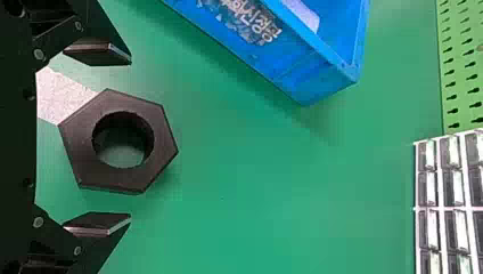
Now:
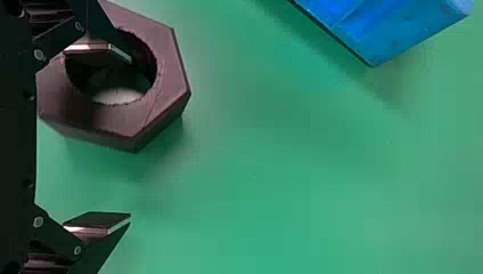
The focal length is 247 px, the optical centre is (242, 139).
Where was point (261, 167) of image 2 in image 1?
[226, 193]
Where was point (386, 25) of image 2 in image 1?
[310, 83]
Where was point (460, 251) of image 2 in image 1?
[367, 237]
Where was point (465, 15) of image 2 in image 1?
[354, 82]
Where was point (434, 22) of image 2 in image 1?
[339, 84]
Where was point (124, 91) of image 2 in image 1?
[121, 147]
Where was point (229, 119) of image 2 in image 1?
[200, 159]
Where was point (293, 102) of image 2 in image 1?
[247, 140]
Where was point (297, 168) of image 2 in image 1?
[252, 191]
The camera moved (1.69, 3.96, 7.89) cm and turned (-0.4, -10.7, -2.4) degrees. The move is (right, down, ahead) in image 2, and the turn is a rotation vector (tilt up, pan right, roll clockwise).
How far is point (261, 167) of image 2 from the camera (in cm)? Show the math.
Same point in image 1: (226, 193)
Lens distortion: small
Corrected for the turn = (226, 193) rotated by (0.4, 10.7, 2.4) degrees = (270, 192)
Shift in y = 192 - 167 = 25 px
Pixels from centre = 192 - 139 = 53 px
Depth = (focal length * move down - pixels from centre * move ahead) / shift = (247 * 3.96 - 53 * 7.89) / 25 = (978.12 - 418.17) / 25 = 559.95 / 25 = 22.4 cm
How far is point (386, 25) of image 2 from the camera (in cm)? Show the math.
Same point in image 1: (310, 83)
Lens distortion: small
Corrected for the turn = (310, 83) rotated by (0.4, 10.7, 2.4) degrees = (366, 81)
Shift in y = 81 - 25 = 56 px
Pixels from centre = 81 - 139 = -58 px
Depth = (focal length * move down - pixels from centre * move ahead) / shift = (247 * 3.96 - (-58) * 7.89) / 56 = (978.12 - (-457.62)) / 56 = 1435.74 / 56 = 25.6 cm
